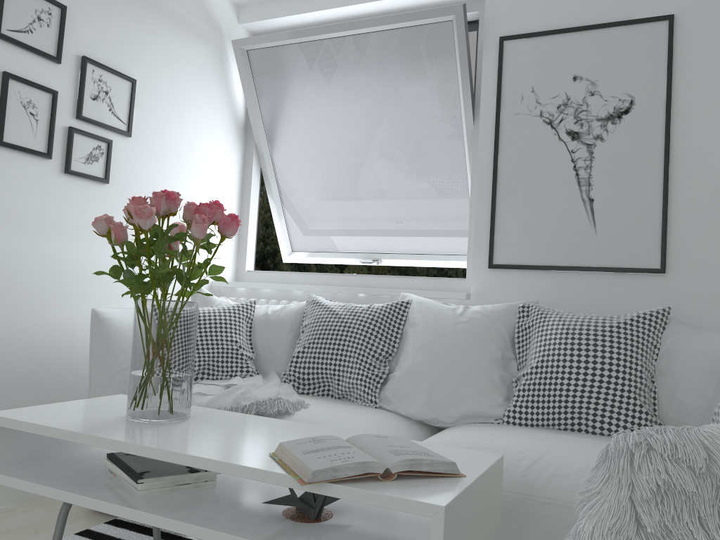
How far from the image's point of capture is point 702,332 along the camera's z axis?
209 centimetres

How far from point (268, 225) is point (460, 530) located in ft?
25.2

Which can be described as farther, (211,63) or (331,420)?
(211,63)

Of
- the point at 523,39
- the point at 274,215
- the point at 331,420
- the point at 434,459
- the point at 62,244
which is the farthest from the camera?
the point at 274,215

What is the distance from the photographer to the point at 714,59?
250cm

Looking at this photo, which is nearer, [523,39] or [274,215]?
[523,39]

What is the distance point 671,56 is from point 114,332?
251 cm

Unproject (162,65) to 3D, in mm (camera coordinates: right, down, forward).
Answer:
(-956, -990, 3021)

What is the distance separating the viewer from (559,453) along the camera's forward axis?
1.77m

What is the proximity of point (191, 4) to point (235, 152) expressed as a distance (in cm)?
79

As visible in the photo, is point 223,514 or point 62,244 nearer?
point 223,514

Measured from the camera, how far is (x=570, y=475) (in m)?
1.67

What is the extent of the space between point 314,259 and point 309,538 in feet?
8.74

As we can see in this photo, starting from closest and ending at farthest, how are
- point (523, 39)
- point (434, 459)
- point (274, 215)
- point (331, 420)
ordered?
point (434, 459), point (331, 420), point (523, 39), point (274, 215)

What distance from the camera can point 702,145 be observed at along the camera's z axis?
2.50 meters

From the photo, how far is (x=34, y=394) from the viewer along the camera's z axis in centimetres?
245

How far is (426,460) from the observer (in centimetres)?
121

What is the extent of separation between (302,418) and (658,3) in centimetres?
222

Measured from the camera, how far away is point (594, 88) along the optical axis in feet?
8.80

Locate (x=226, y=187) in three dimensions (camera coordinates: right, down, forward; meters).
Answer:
(-0.75, -0.46, 3.50)

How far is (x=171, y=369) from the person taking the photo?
61.9 inches

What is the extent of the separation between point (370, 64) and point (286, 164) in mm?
797

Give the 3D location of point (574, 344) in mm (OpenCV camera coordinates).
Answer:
(733, 257, 2136)
